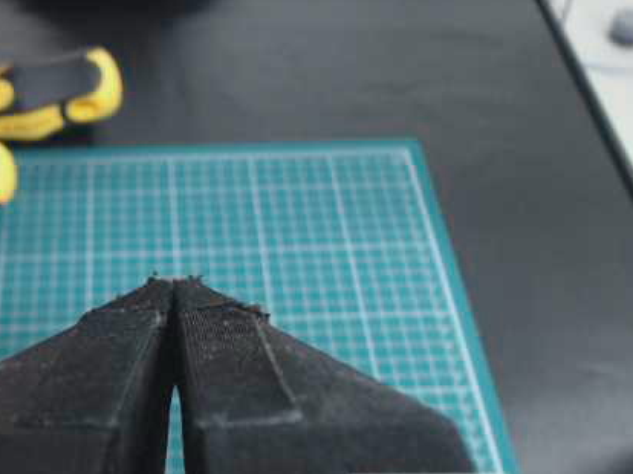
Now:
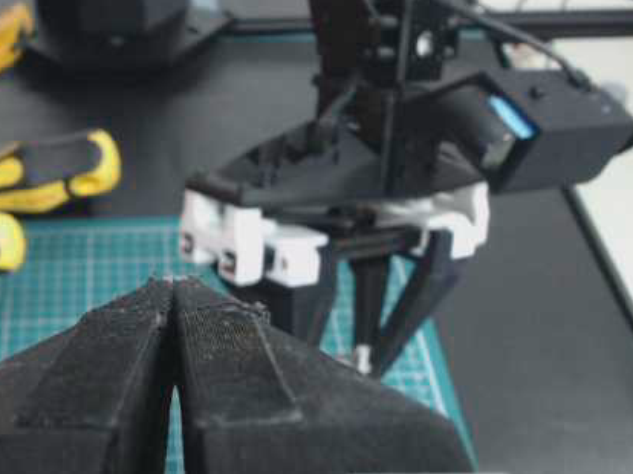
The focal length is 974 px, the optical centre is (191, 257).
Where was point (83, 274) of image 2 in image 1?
[83, 207]
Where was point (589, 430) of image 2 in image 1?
[619, 373]
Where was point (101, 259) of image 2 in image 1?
[102, 190]
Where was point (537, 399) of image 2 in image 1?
[564, 340]
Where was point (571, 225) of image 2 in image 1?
[601, 155]
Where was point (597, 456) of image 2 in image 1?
[627, 400]
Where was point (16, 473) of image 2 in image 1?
on the gripper
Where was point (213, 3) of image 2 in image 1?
out of view
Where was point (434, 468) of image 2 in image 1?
on the gripper
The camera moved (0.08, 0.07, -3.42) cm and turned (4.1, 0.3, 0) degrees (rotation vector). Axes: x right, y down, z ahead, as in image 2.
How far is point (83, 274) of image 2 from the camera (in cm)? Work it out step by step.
In image 1: (83, 207)
Lens distortion: small
Corrected for the turn = (83, 207) rotated by (-4.1, -0.3, 0) degrees = (78, 277)
Shift in x = 78 - 83 = -5 px, too small to triangulate
Depth by eye ~ 60.0 cm
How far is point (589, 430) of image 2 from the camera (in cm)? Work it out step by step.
In image 1: (619, 373)
Lens distortion: small
Corrected for the turn = (619, 373) rotated by (-4.1, -0.3, 0) degrees = (618, 444)
Shift in x = 618 - 589 = 29 px
Pixels from centre = 618 - 191 = 427 px
Depth = (focal length * move right - pixels from centre * move ahead) / shift = (974 * 0.08 - 427 * (-3.42)) / 29 = (77.92 - (-1460.34)) / 29 = 1538.26 / 29 = 53.0 cm
